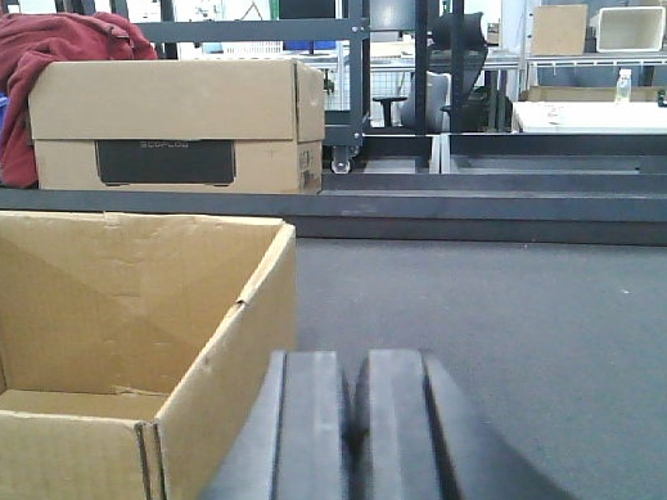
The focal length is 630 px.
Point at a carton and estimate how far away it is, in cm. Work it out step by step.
Position in the image: (195, 125)
Opposite edges: (31, 125), (324, 125)
Apparent size = 324 - 31 = 293 px
Physical size ≈ 51.5 cm
Distance from the camera = focal length · physical size / apparent size = 630 · 51.5 / 293 = 110.7 cm
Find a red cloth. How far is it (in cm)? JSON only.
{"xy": [25, 43], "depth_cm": 114.3}
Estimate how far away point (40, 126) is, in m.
1.117
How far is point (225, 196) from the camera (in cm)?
112.0
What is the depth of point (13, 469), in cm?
32.1
